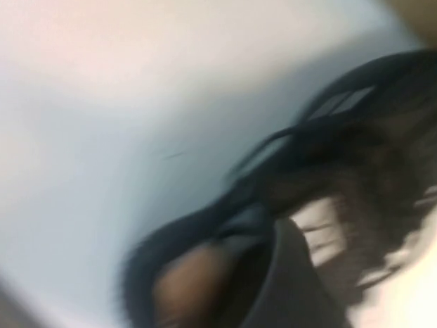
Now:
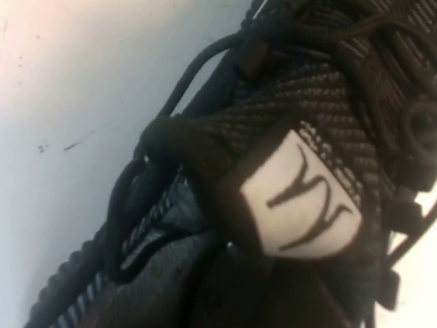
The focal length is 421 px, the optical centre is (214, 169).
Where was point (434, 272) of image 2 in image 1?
[402, 305]
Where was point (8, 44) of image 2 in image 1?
[167, 72]
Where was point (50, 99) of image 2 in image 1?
[182, 114]
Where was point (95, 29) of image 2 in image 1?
[224, 77]
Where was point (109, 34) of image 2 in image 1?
[232, 82]
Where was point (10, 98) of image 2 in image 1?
[158, 107]
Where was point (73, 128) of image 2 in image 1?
[191, 137]
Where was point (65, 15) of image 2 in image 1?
[208, 63]
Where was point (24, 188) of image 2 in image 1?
[151, 166]
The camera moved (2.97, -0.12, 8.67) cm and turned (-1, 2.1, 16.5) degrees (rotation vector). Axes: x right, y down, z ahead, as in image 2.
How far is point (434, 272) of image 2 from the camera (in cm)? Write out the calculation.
In image 1: (402, 305)
Lens distortion: small
With the camera's turn undone = (402, 305) rotated by (1, -2.1, -16.5) degrees = (412, 239)
Shift in y = 239 − 272 = -33 px
Pixels from centre = 239 − 169 = 70 px
Depth = (focal length × move down − pixels from centre × move ahead) ÷ shift = (421 × (-0.12) − 70 × 8.67) ÷ (-33) = (-50.52 − 606.9) ÷ (-33) = -657.42 ÷ (-33) = 19.9 cm
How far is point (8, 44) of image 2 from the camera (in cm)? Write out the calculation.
In image 1: (167, 72)
Lens distortion: small
With the camera's turn undone = (167, 72) rotated by (1, -2.1, -16.5) degrees = (124, 83)
Shift in x = 124 − 8 = 116 px
Pixels from centre = 124 − 214 = -90 px
Depth = (focal length × move right − pixels from centre × move ahead) ÷ shift = (421 × 2.97 − (-90) × 8.67) ÷ 116 = (1250.37 − (-780.3)) ÷ 116 = 2030.67 ÷ 116 = 17.5 cm
